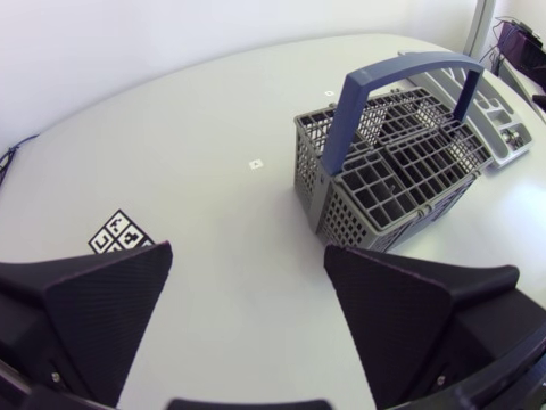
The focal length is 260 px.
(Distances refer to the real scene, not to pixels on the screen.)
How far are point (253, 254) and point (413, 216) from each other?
185 mm

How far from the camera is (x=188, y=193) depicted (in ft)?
1.149

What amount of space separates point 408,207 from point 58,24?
2.271 feet

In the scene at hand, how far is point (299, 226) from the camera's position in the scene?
1.058ft

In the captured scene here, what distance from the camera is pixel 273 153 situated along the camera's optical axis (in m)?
0.388

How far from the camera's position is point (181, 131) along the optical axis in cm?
41.9

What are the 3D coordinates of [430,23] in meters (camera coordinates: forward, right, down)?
(0.743, 0.705, -0.746)

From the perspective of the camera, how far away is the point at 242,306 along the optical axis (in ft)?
0.885

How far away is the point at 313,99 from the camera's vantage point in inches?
18.14

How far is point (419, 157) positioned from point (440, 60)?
9.8cm

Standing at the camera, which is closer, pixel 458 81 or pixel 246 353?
pixel 246 353

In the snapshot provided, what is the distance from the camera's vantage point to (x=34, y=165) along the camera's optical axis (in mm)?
391

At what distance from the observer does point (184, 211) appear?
33.4cm

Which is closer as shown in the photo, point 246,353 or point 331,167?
point 331,167

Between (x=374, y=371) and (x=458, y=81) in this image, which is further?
(x=458, y=81)

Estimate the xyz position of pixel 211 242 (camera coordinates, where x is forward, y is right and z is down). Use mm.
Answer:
(311, -76, 47)

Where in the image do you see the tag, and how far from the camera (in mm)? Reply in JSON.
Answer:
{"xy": [121, 236], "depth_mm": 247}

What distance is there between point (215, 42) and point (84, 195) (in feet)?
1.545
